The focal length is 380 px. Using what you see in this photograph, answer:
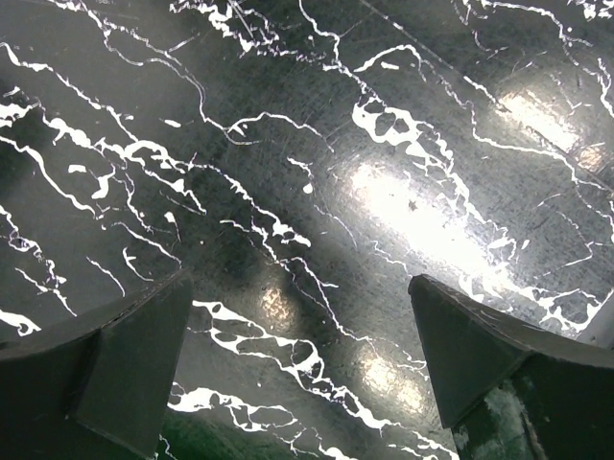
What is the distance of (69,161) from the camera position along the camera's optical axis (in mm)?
239

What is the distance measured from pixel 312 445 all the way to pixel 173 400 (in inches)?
3.82

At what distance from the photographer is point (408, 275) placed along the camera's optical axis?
23.8cm

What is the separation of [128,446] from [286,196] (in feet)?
0.540

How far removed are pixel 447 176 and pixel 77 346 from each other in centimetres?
21.6

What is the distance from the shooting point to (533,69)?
0.753 ft

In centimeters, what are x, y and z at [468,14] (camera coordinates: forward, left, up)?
(22.8, -9.9, 13.5)

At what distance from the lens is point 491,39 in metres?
0.229

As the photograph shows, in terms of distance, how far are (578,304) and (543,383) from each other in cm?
21.3

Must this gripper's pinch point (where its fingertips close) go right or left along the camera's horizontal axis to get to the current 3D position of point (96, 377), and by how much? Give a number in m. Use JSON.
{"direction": "left", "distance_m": 0.044}

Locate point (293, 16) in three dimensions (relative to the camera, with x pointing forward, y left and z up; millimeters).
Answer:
(231, 10, 135)

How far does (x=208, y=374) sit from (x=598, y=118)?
296 mm

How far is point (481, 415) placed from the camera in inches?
3.65

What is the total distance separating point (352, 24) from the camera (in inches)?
9.06

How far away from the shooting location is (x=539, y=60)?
0.229 metres

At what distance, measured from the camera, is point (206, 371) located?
245 millimetres

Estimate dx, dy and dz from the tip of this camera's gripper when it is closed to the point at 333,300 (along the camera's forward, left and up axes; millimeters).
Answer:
(91, -18, -24)

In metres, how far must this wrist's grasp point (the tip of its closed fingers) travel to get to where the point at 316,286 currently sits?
0.092

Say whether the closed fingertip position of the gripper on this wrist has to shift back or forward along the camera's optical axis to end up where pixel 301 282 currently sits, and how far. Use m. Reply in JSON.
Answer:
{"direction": "forward", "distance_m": 0.091}

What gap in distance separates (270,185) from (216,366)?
0.405ft

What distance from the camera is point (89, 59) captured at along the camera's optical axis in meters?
0.235

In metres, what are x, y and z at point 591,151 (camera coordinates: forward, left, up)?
(0.231, -0.177, 0.051)
